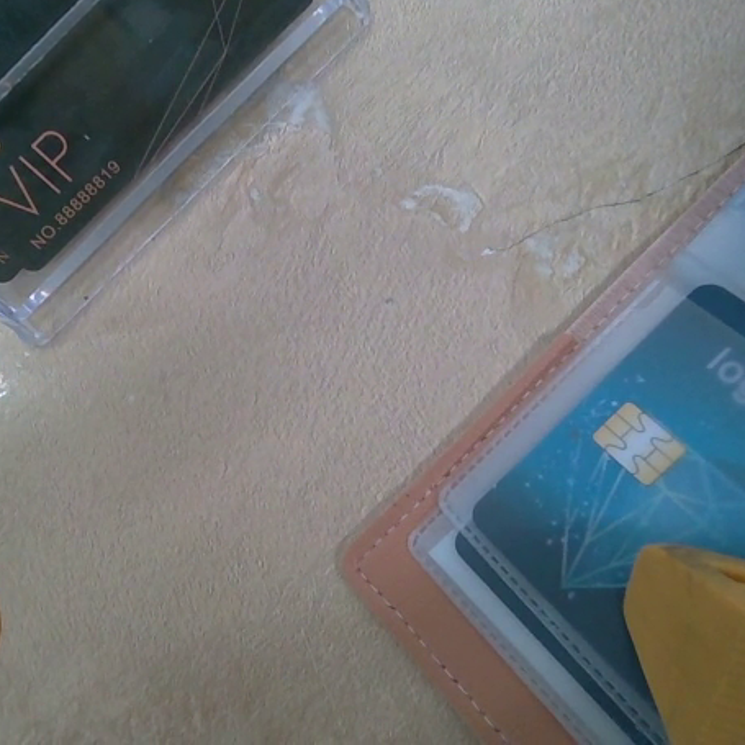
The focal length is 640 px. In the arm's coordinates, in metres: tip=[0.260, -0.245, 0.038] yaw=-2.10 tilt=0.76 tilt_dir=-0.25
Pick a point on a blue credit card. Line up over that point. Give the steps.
Blue credit card: at (675, 492)
Going straight down, the gripper lands at: (337, 571)
Offset right in the image: about 0.055 m
Offset up in the image: about 0.013 m
Image right, in the arm's axes = (cos(yaw), sin(yaw)) = (cos(-2.10), sin(-2.10)) = (-0.505, -0.863)
Image up, in the arm's axes = (-sin(yaw), cos(yaw)) = (0.863, -0.505)
Move = offset right * image right + offset up * image up = 0.055 * (-0.505, -0.863) + 0.013 * (0.863, -0.505) = (-0.017, -0.054) m
New position = tip + move = (0.260, -0.245) + (-0.017, -0.054) = (0.243, -0.299) m
Distance to move = sqrt((-0.017)^2 + (-0.054)^2) = 0.057 m
Already lined up (within 0.02 m)? 0.057 >= 0.02, so no
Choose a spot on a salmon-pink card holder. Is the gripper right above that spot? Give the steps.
Salmon-pink card holder: at (424, 614)
Going straight down, the gripper lands at: (337, 571)
Offset right in the image: about 0.015 m
Offset up in the image: about -0.006 m
Image right, in the arm's axes = (cos(yaw), sin(yaw)) = (cos(-2.10), sin(-2.10)) = (-0.505, -0.863)
Image up, in the arm's axes = (-sin(yaw), cos(yaw)) = (0.863, -0.505)
Move = offset right * image right + offset up * image up = 0.015 * (-0.505, -0.863) + (-0.006) * (0.863, -0.505) = (-0.013, -0.010) m
New position = tip + move = (0.260, -0.245) + (-0.013, -0.010) = (0.247, -0.255) m
Distance to move = sqrt((-0.013)^2 + (-0.010)^2) = 0.016 m
Lined up (within 0.02 m)? 0.016 < 0.02, so yes
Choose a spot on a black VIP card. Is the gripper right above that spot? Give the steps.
Black VIP card: at (28, 105)
Going straight down, the gripper lands at: (337, 571)
Offset right in the image: about -0.052 m
Offset up in the image: about 0.085 m
Image right, in the arm's axes = (cos(yaw), sin(yaw)) = (cos(-2.10), sin(-2.10)) = (-0.505, -0.863)
Image up, in the arm's axes = (-sin(yaw), cos(yaw)) = (0.863, -0.505)
Move = offset right * image right + offset up * image up = -0.052 * (-0.505, -0.863) + 0.085 * (0.863, -0.505) = (0.100, 0.002) m
New position = tip + move = (0.260, -0.245) + (0.100, 0.002) = (0.360, -0.243) m
Distance to move = sqrt(0.100^2 + 0.002^2) = 0.100 m
Lined up (within 0.02 m)? 0.100 >= 0.02, so no
